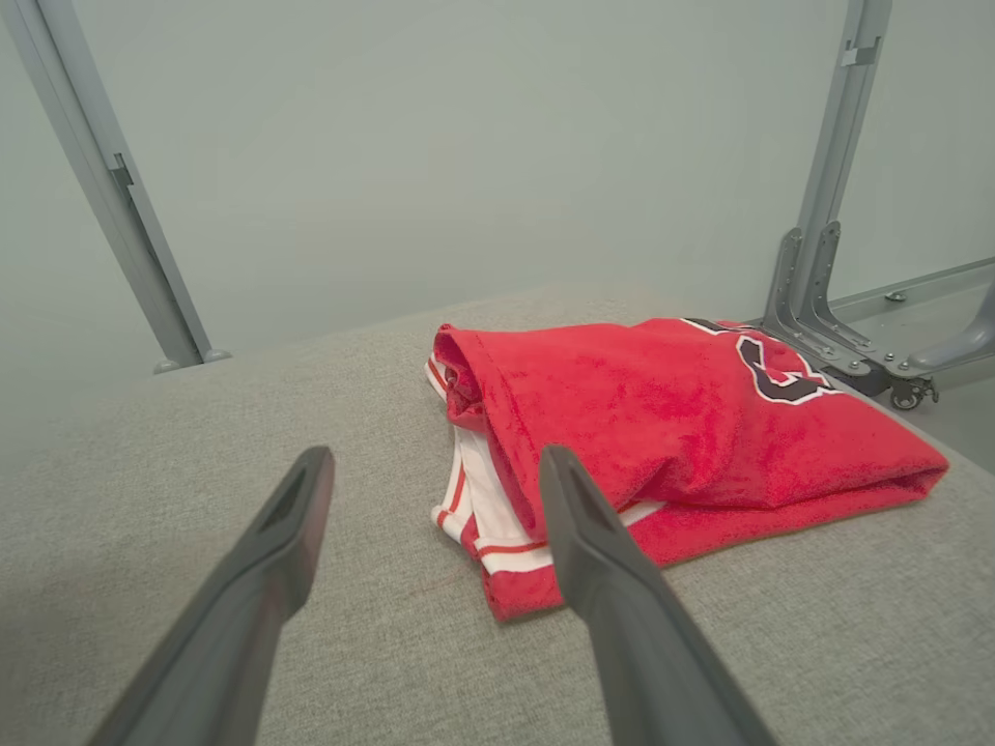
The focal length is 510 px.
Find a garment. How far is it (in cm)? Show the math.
Location: (734, 454)
Edges: (452, 473), (938, 452)
Size in pixels = sqrt((938 - 452)^2 + (473 - 452)^2) = 486 px
Actual size: about 21.3 cm
Distance = focal length * actual size / size in pixels = 510 * 21.3 / 486 = 22.4 cm
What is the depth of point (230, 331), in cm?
73.1
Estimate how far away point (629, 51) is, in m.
0.640
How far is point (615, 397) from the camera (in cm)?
23.3
